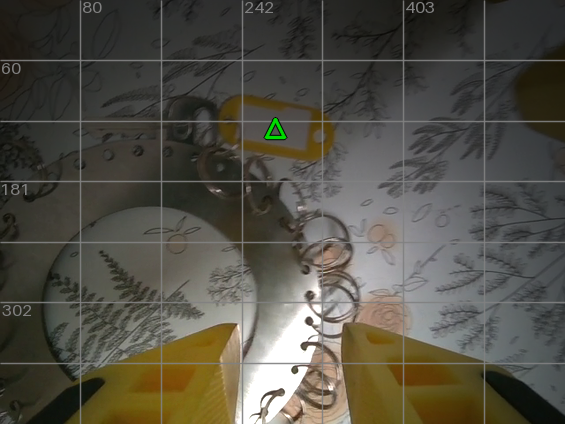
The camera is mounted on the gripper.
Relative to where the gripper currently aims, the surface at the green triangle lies 6 millimeters to the left and 40 millimeters up.
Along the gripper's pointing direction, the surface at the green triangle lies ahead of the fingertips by 76 millimeters.
